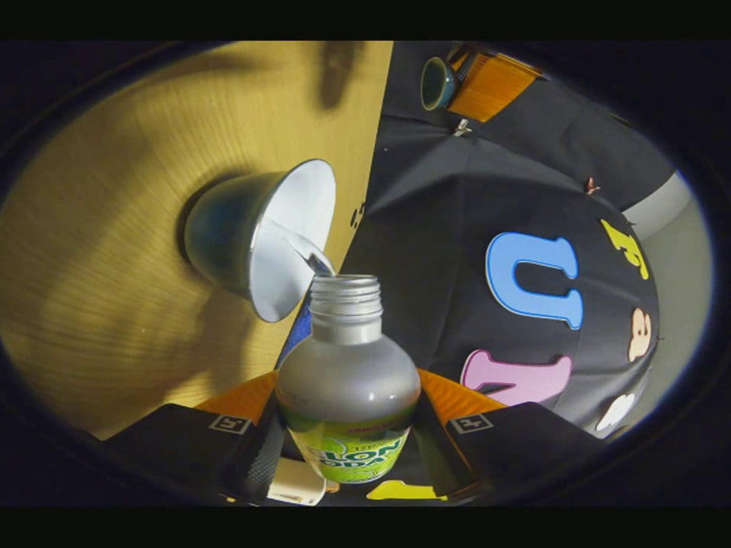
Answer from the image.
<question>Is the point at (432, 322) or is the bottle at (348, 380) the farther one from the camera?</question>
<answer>The point at (432, 322).</answer>
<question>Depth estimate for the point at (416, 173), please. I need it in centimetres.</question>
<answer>52.9 cm.</answer>
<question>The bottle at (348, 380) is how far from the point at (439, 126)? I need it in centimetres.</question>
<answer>63.1 cm.</answer>
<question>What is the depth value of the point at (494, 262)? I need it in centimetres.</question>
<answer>49.7 cm.</answer>
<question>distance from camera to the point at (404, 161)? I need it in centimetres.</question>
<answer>53.4 cm.</answer>
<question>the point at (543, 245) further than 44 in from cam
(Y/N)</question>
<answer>N.</answer>
